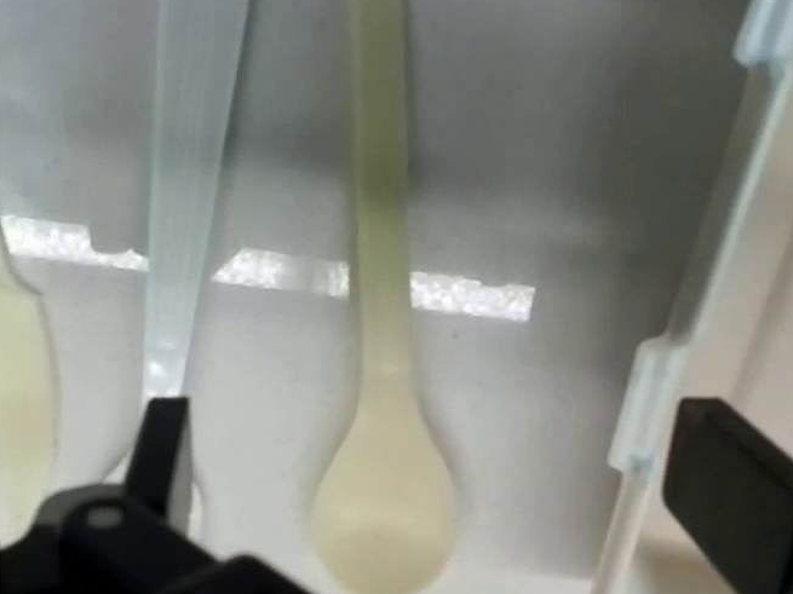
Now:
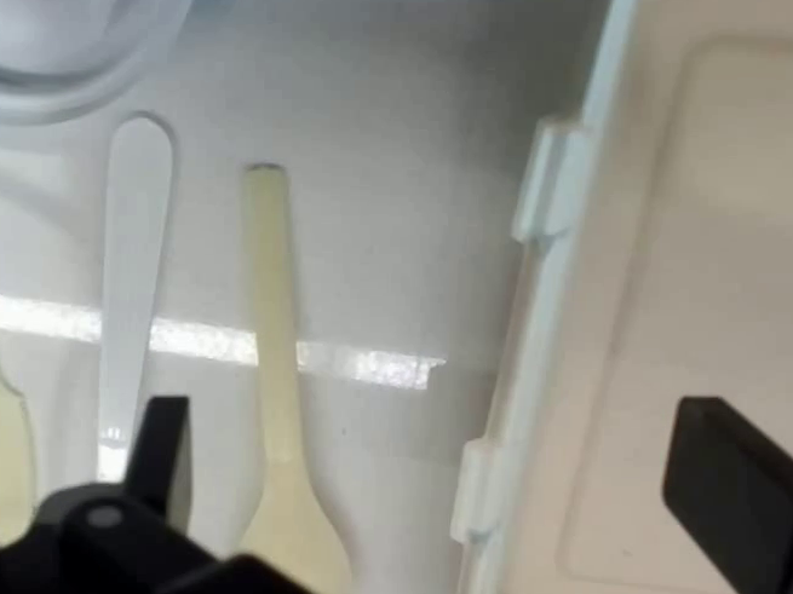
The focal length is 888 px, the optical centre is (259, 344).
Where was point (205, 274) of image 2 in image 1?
[291, 124]
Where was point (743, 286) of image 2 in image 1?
out of view
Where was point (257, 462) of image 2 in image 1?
[346, 377]
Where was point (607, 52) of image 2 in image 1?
out of view
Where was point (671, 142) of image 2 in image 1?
out of view
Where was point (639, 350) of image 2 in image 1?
out of view
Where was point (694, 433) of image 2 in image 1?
on the gripper
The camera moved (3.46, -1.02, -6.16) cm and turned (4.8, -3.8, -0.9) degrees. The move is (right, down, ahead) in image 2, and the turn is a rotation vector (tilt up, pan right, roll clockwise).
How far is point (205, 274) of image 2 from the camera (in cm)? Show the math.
Match in image 1: (291, 124)
Lens distortion: small
Corrected for the turn = (291, 124) rotated by (-4.8, 3.8, 0.9) degrees = (352, 202)
Shift in x = 352 − 205 = 147 px
Pixels from centre = 352 − 259 = 93 px
Depth = (focal length × move right − pixels from centre × move ahead) / shift = (888 × 3.46 − 93 × (-6.16)) / 147 = (3072.48 − (-572.88)) / 147 = 3645.36 / 147 = 24.8 cm
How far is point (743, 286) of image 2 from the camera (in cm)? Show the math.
Match in image 1: out of view, so can't triangulate
Depth by eye ≈ 24.4 cm
